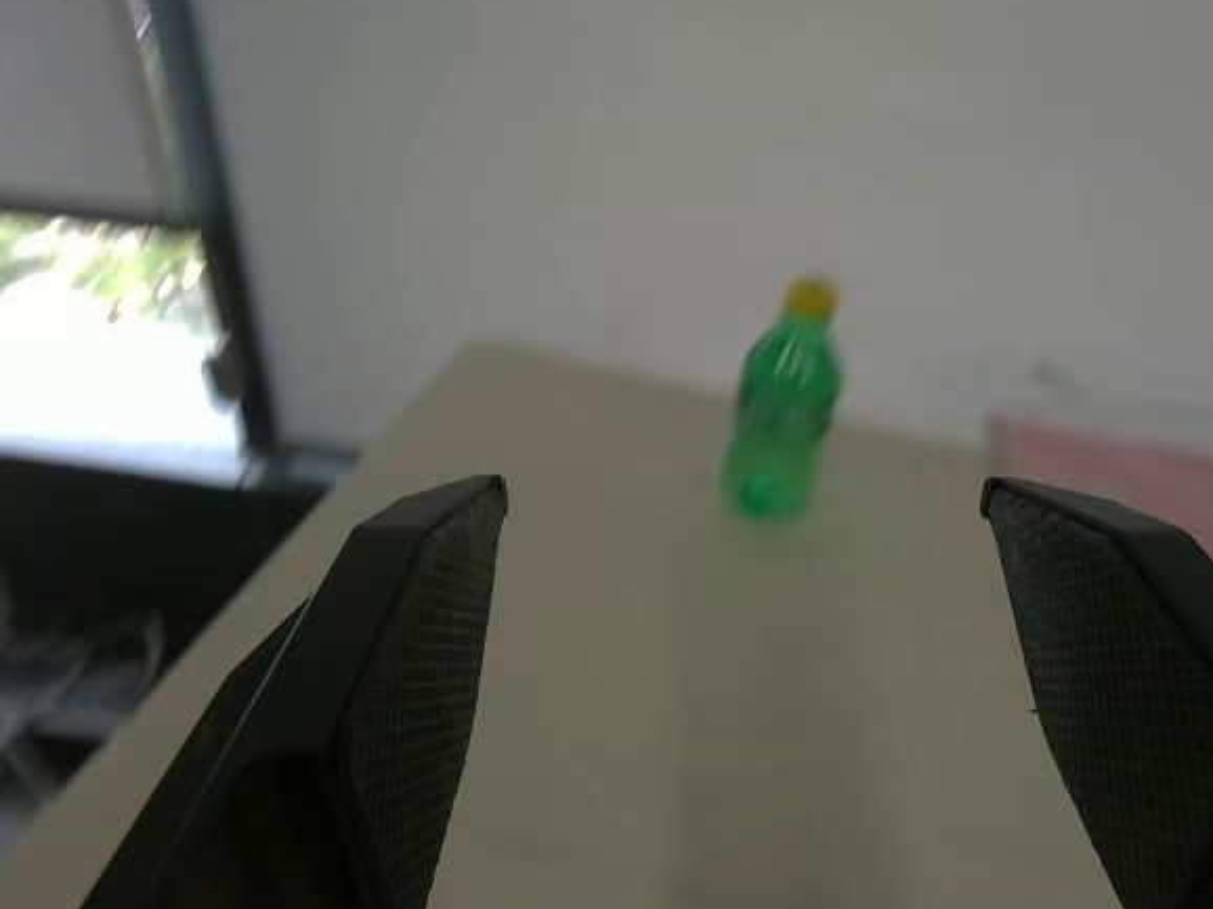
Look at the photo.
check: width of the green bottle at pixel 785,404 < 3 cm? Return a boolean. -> False
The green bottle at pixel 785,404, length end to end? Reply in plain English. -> I'd put the green bottle at pixel 785,404 at 16.3 cm.
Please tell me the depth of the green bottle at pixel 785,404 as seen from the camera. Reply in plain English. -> 51.5 cm or so.
